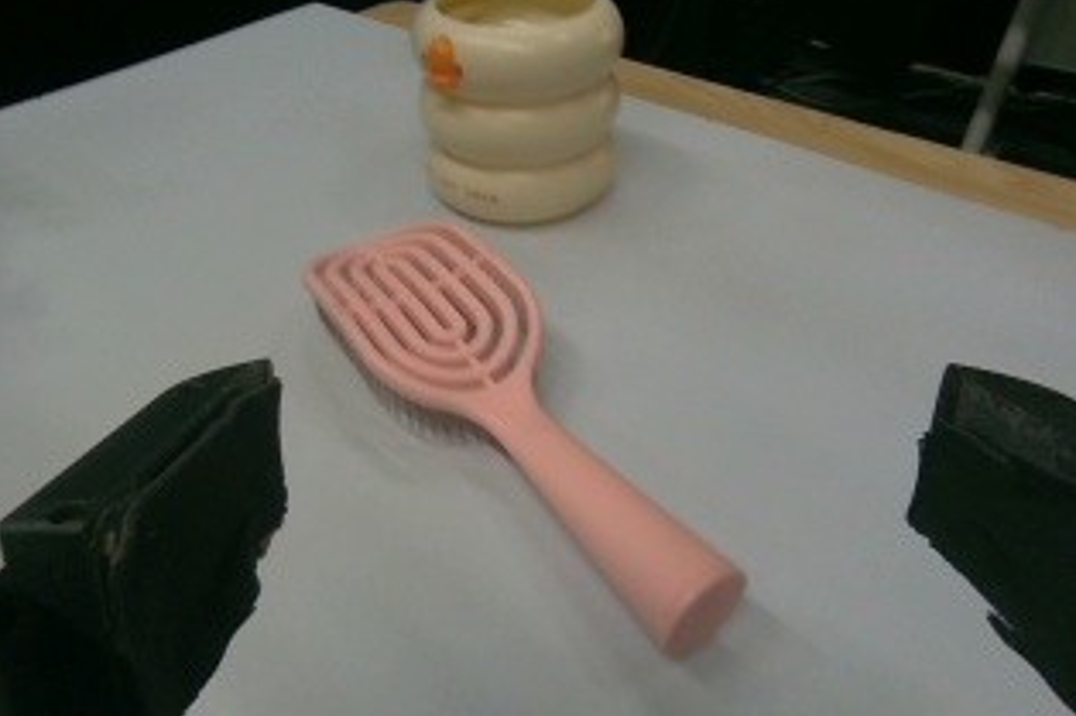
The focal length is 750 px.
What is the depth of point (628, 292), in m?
0.344
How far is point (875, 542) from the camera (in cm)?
24.2
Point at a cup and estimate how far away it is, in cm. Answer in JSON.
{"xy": [515, 35], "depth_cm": 32.3}
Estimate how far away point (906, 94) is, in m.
1.716
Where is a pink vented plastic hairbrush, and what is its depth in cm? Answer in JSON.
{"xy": [430, 310], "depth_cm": 29.5}
